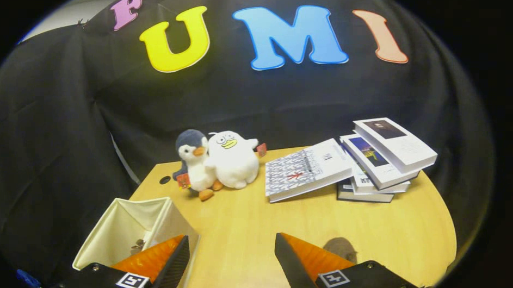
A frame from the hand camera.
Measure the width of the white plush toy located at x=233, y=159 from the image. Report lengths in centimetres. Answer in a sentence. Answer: The white plush toy located at x=233, y=159 measures 15.8 centimeters across.
